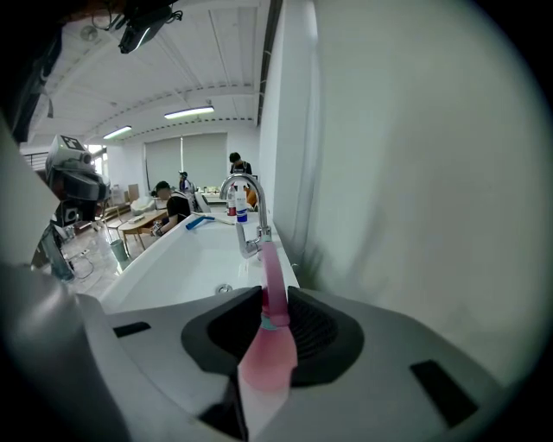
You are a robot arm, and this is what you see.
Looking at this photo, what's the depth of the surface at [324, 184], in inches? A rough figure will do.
About 19 inches from the camera.
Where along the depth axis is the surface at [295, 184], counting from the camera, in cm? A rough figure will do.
It's roughly 60 centimeters from the lens.
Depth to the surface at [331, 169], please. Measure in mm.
About 440 millimeters.
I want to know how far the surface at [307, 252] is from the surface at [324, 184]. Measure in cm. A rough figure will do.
Somewhere around 37 centimeters.
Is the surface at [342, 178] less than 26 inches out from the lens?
yes
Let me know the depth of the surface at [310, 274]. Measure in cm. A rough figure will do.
Somewhere near 62 centimeters.
